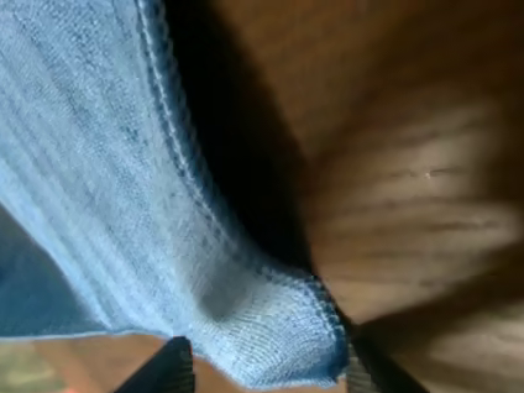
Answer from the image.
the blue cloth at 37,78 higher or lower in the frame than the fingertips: Higher.
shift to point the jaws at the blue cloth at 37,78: Left 6.9 cm, up 6.0 cm.
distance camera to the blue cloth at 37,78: 11.9 cm.
